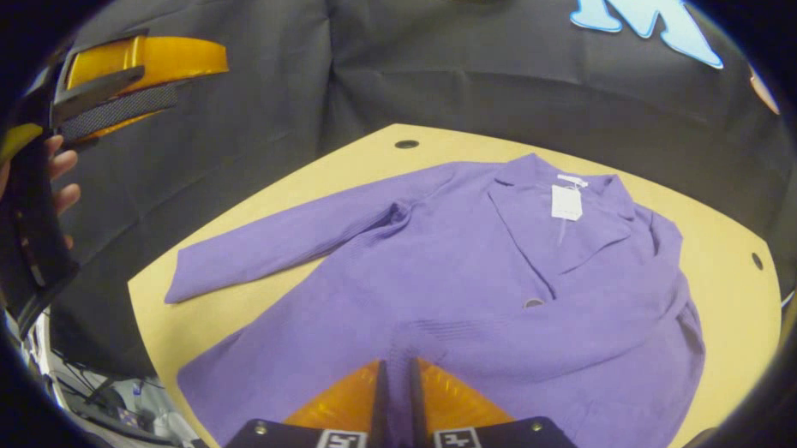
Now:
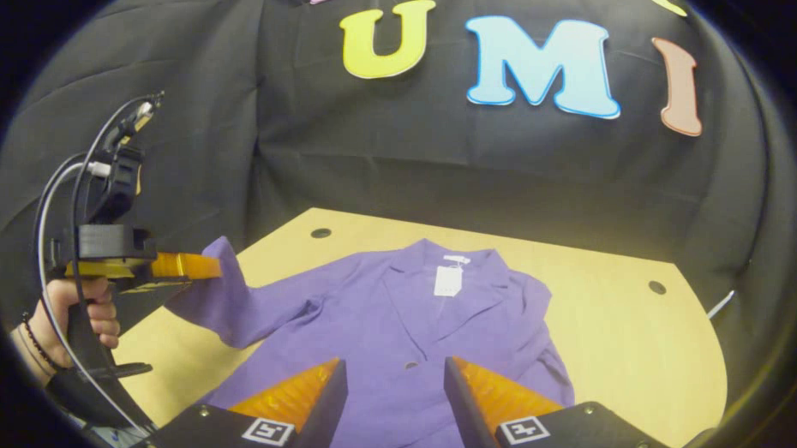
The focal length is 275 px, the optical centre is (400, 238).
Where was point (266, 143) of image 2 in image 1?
[342, 66]
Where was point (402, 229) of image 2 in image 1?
[502, 146]
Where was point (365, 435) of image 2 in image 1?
hidden
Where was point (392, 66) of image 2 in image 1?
out of view
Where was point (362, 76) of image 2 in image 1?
out of view
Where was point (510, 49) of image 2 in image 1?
out of view
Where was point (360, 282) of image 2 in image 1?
[460, 194]
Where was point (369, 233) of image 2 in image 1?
[466, 150]
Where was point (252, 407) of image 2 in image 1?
on the gripper
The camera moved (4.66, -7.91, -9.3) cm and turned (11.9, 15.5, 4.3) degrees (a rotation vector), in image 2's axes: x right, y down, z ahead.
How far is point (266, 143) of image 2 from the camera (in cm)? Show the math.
In image 1: (342, 66)
Lens distortion: too large to triangulate
Depth ~ 82.7 cm
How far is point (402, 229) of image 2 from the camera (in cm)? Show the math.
In image 1: (502, 146)
Lens distortion: too large to triangulate
Depth ~ 68.1 cm
